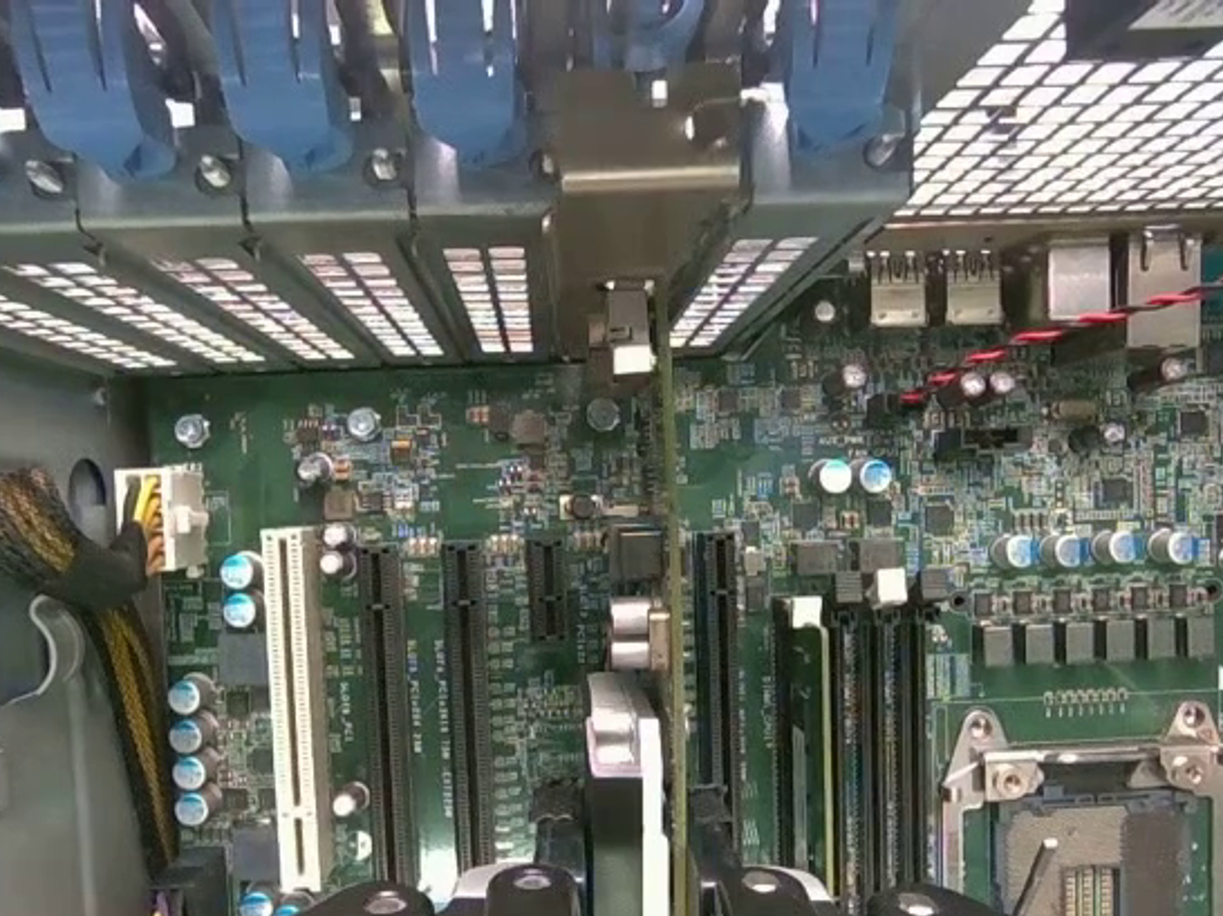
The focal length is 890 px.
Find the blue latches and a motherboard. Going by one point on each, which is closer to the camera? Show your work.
Blue latches: pixel (307, 88), depth: about 9.4 cm
Motherboard: pixel (489, 446), depth: about 21.6 cm
Comparison: 9.4 < 21.6
Answer: blue latches
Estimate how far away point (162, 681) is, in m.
0.211
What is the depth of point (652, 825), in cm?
13.9
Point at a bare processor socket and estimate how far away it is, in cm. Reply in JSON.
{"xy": [1096, 852], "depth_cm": 22.3}
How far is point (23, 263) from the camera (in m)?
0.118
